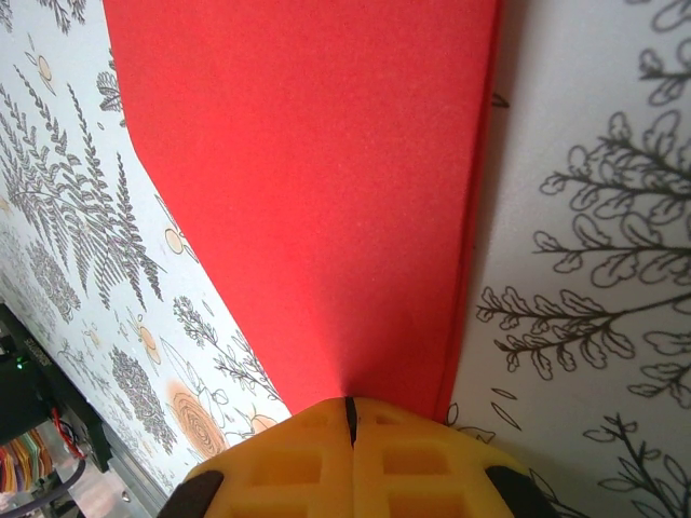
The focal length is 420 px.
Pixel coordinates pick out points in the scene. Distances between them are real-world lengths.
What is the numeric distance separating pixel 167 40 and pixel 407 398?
86mm

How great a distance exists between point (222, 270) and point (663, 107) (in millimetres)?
93

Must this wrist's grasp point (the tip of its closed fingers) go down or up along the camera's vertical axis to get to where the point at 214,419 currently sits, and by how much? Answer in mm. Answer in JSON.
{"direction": "down", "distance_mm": 24}

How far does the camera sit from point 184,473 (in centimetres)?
21.4

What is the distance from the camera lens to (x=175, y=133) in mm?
97

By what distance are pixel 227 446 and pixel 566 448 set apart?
0.129 m

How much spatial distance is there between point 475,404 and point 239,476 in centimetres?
4.0

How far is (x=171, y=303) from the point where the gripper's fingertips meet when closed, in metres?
0.078

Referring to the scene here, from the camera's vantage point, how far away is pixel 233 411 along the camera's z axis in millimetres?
140

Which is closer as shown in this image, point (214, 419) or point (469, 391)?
point (469, 391)

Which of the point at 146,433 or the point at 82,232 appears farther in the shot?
the point at 146,433

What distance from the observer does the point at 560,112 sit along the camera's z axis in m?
0.047

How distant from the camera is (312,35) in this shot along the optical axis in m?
0.062

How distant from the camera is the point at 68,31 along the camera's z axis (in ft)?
0.373

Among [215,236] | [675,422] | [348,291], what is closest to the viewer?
[675,422]

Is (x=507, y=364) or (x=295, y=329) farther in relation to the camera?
(x=295, y=329)

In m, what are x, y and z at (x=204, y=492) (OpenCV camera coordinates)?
(-0.020, 0.032, 0.057)

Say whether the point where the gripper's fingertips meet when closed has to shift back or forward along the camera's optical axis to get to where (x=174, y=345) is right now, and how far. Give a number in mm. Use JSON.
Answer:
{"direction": "forward", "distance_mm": 59}

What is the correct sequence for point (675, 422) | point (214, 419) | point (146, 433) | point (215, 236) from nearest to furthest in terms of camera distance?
point (675, 422) → point (215, 236) → point (214, 419) → point (146, 433)

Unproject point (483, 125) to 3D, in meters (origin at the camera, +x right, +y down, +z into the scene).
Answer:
(0.017, -0.017, 0.053)

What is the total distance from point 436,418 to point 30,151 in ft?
0.629

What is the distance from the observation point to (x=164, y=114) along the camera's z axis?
9.7 centimetres

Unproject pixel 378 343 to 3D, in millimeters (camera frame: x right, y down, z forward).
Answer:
(6, 16, 79)

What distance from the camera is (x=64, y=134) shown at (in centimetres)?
14.3

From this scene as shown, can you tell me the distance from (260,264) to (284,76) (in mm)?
42

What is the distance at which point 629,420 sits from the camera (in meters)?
0.055

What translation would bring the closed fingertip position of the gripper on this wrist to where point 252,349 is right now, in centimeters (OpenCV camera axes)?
(-2.7, -1.1, 2.1)
